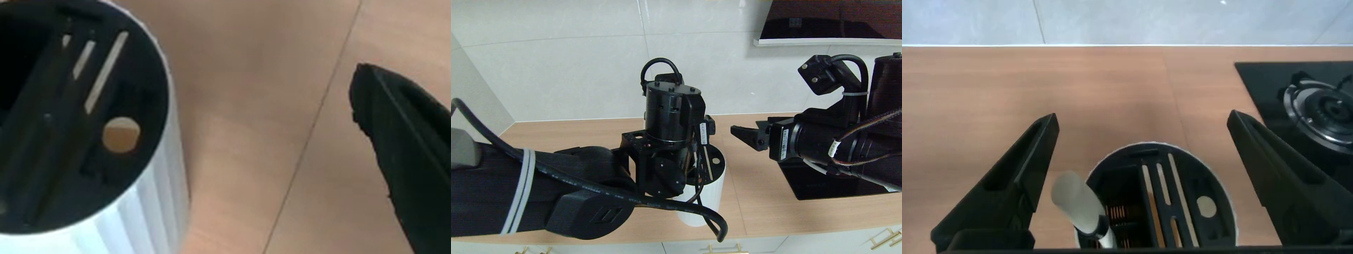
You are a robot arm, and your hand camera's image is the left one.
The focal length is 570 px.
Relative to the holder at pixel [102, 251], how far back does the point at [327, 251] sit? In millimeters, please.
157 millimeters.
Compute the norm of the vector from the point at [259, 128] to the holder at pixel [102, 251]. In millimeters, please.
236 millimeters.
how far apart the point at [96, 235] and the point at [168, 121]
In millimeters, please.
73 millimeters.
More than 600 millimeters between the camera and the point at [168, 121]? Answer yes or no.
No.
Camera distance of the point at [193, 102]? In millimeters, please.
538 millimeters.
How far away does the point at [96, 235] sit from the point where this was shot? In millimeters, please.
304 millimeters.
The point at [259, 128] and the point at [66, 160]: which one is nearer to the camera?
The point at [66, 160].
